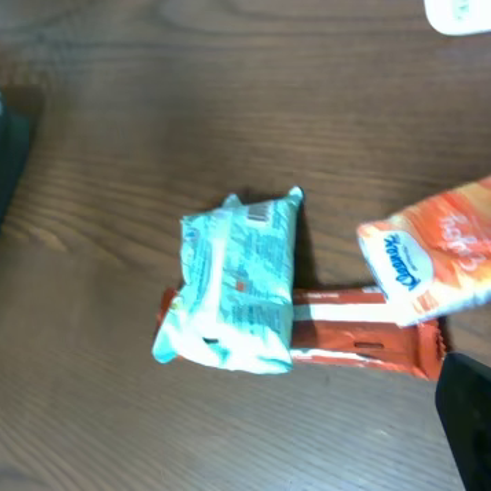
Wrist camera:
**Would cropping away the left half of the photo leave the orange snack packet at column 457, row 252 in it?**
Yes.

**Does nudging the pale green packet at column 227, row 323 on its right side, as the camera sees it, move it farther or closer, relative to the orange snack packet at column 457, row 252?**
Farther.

